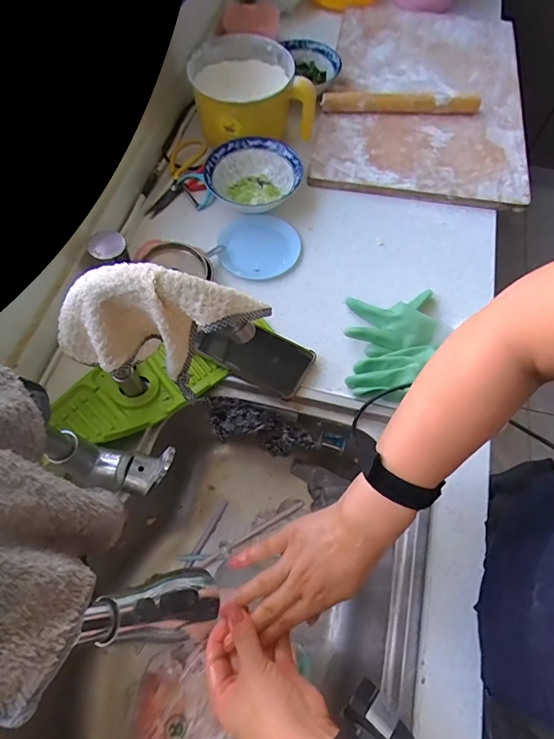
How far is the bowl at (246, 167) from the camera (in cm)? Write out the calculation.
Endpoints: (203, 175), (303, 175)
Physical size ~ 15.9 cm
Apparent size = 303 - 203 = 100 px
Focal length ~ 430 px
Depth = focal length * physical size / apparent size = 430 * 15.9 / 100 = 68.4 cm
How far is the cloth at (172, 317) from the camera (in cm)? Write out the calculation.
Endpoints: (83, 274), (252, 321)
Physical size ~ 15.3 cm
Apparent size = sqrt((252 - 83)**2 + (321 - 274)**2) = 175 px
Depth = focal length * physical size / apparent size = 430 * 15.3 / 175 = 37.6 cm
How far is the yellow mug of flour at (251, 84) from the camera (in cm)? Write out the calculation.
Endpoints: (193, 90), (316, 90)
Physical size ~ 20.3 cm
Apparent size = 316 - 193 = 123 px
Depth = focal length * physical size / apparent size = 430 * 20.3 / 123 = 71.0 cm
